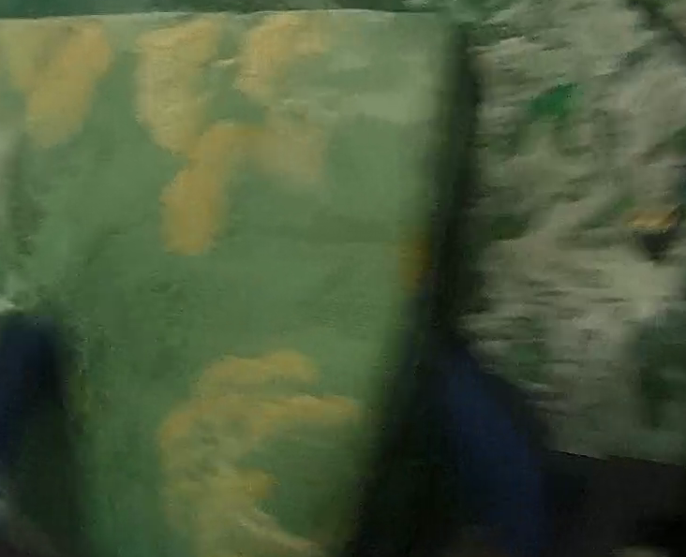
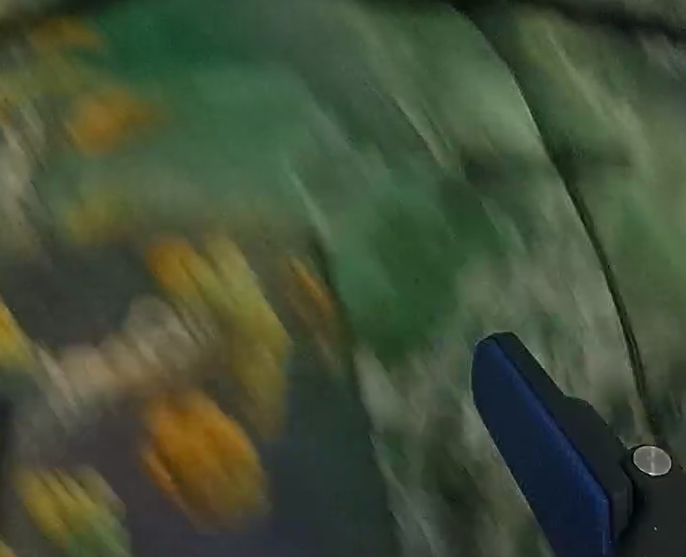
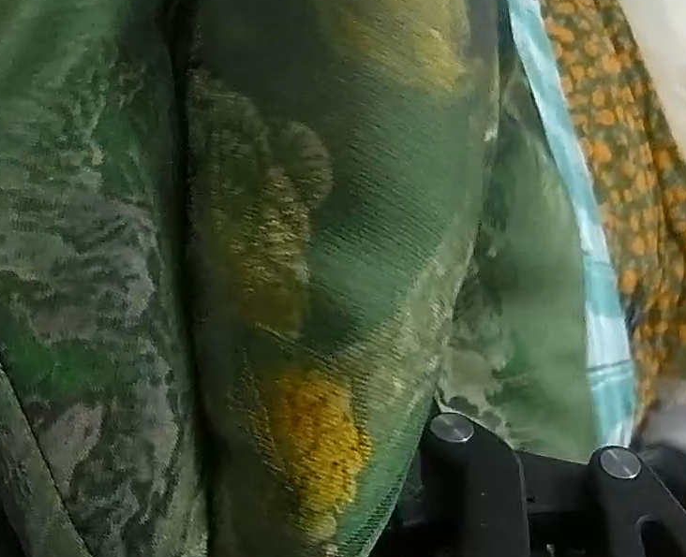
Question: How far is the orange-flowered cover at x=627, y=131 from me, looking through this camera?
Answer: 110.5 centimeters

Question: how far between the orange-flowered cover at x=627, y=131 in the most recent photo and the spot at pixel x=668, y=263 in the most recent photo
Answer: 30.2 centimeters

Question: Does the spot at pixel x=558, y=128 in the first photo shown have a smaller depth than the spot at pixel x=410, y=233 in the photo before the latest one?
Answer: yes

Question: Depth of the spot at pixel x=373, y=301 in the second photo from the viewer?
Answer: 16.2 centimeters

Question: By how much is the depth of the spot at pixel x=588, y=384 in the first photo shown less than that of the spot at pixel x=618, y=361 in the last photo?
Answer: 73.5 centimeters

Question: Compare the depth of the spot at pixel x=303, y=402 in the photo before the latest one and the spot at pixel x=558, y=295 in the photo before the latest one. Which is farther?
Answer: the spot at pixel x=558, y=295 in the photo before the latest one

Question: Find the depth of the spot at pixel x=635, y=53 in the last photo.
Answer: 119.3 centimeters

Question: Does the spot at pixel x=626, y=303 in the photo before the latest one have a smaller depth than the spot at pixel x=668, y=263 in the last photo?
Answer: yes

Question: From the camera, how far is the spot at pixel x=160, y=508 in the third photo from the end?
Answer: 7.8 centimeters

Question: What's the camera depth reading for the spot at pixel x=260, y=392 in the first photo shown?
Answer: 8.0 centimeters

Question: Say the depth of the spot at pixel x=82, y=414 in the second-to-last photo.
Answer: 12.5 centimeters

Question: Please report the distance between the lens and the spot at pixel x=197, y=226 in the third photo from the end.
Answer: 8.7 centimeters

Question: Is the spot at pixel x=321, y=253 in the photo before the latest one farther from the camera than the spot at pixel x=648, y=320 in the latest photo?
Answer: no

